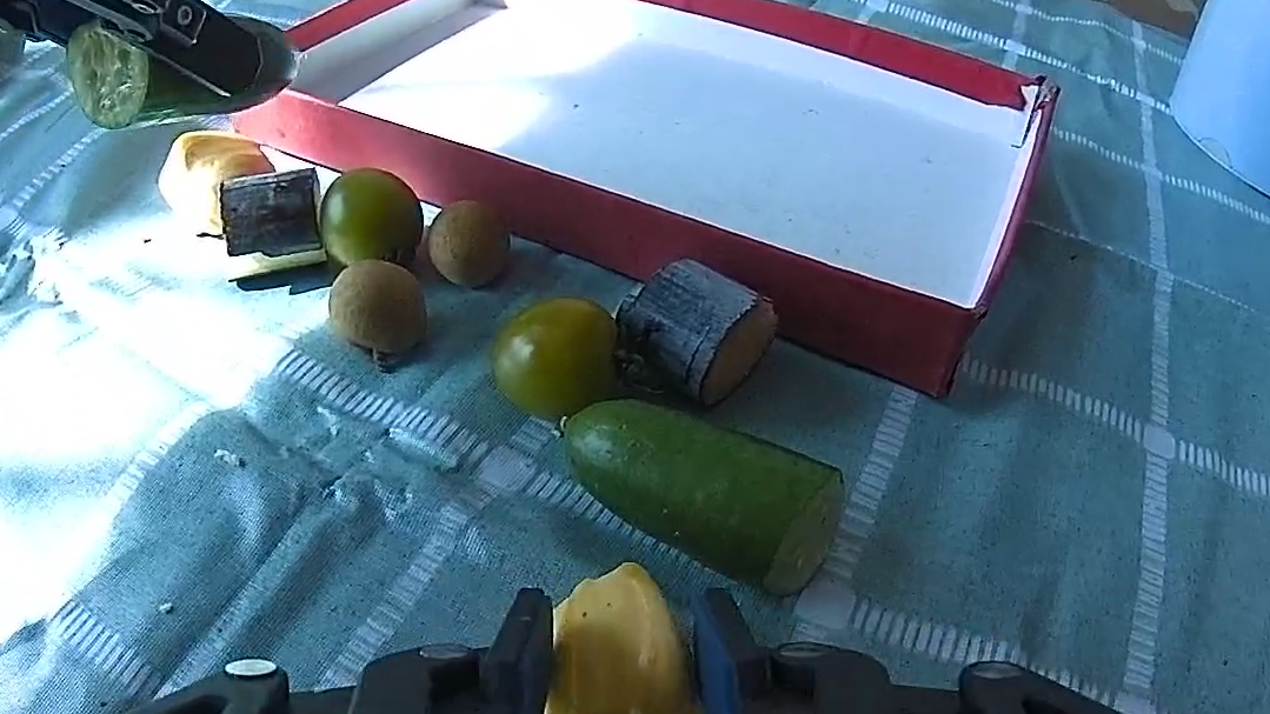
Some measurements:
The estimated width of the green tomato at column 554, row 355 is 1.3 in.
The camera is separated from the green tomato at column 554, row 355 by 9.1 in.
